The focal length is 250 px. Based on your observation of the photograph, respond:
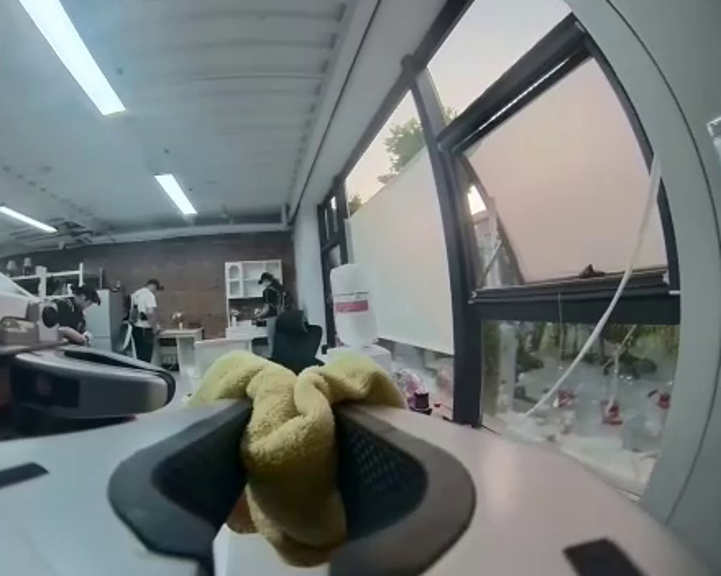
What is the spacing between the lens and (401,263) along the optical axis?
6.198ft

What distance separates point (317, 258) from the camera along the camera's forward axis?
138.42 inches

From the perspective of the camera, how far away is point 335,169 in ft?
9.016

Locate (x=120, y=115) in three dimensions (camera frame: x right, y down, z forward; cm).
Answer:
(-181.5, -142.4, 112.1)

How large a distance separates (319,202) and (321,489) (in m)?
3.741

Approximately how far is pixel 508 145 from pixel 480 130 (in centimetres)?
15.5

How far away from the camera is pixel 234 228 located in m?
3.490

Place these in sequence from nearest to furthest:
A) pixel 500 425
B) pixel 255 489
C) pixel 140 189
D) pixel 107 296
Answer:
pixel 255 489, pixel 500 425, pixel 140 189, pixel 107 296

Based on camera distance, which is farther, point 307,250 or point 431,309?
point 307,250

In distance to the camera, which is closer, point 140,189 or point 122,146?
point 122,146

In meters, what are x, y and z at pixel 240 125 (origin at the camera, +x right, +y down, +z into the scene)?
(-1.016, -1.499, 1.810)

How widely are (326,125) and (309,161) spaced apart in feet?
1.988

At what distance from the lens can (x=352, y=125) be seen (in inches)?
79.92

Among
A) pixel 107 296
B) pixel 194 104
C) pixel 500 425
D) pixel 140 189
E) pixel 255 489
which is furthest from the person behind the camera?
pixel 107 296

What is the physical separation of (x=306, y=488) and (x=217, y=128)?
8.469 feet

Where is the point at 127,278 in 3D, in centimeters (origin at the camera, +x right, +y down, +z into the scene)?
(-368.3, -14.9, 284.2)

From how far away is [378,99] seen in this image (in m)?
1.738

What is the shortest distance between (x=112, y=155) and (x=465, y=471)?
3.070 metres

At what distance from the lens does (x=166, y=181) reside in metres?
1.894

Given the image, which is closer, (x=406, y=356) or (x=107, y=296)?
(x=406, y=356)

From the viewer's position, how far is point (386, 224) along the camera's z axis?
2039 mm

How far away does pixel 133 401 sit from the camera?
3.90 inches

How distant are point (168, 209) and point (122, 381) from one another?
3964mm
